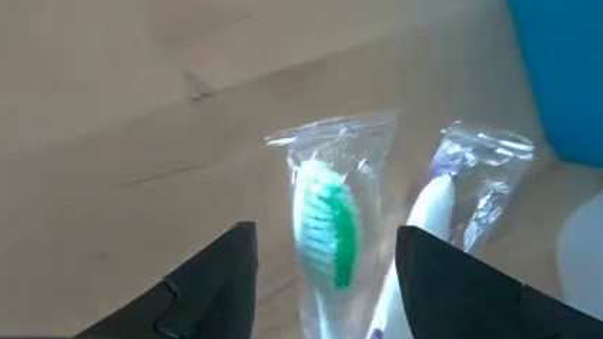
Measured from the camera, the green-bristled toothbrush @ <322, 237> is 12.2 centimetres away.
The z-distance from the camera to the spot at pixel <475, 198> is 15.6 centimetres.
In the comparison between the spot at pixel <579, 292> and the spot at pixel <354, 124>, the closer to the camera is the spot at pixel <354, 124>.
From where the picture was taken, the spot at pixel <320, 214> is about 12.2 centimetres away.
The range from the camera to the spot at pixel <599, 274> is 15.6 centimetres.
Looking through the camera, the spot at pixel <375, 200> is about 13.9 centimetres away.
